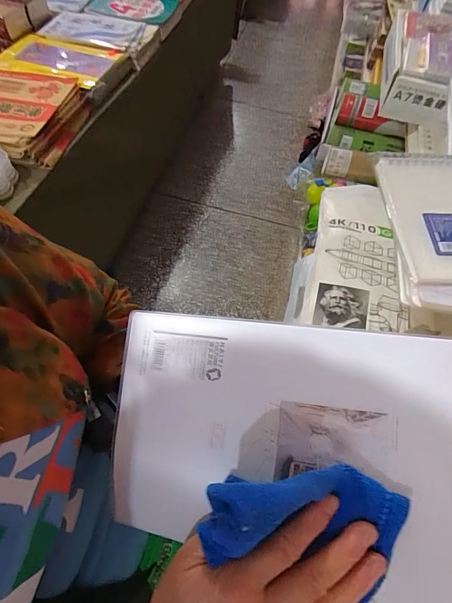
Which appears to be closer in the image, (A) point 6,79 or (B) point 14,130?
(B) point 14,130

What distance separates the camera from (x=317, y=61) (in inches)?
86.09

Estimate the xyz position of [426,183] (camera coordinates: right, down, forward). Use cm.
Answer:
(19.2, -11.2, 34.1)

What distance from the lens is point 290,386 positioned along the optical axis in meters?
0.265

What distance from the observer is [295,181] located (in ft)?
4.120

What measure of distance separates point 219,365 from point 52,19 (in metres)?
1.273

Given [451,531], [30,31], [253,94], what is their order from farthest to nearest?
[253,94]
[30,31]
[451,531]

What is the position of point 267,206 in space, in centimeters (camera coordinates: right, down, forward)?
(18.1, -41.1, 153.1)

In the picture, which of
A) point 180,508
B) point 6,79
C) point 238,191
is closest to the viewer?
point 180,508

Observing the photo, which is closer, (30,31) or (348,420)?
(348,420)

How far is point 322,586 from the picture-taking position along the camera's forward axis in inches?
8.11

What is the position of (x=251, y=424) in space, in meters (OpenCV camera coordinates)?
(0.019, 0.096, 0.265)

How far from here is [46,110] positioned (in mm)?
800

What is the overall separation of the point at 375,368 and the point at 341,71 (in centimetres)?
191.0

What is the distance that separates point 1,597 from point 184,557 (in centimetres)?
11.7

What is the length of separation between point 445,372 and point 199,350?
7.12 inches

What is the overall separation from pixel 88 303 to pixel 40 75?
851 mm

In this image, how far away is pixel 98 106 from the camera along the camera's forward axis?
0.884 metres

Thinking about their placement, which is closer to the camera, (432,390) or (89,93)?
(432,390)

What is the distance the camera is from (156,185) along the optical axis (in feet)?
5.050

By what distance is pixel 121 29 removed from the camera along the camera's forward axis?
3.460 feet

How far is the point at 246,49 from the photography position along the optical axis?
2069 mm

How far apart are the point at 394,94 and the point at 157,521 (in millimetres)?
637
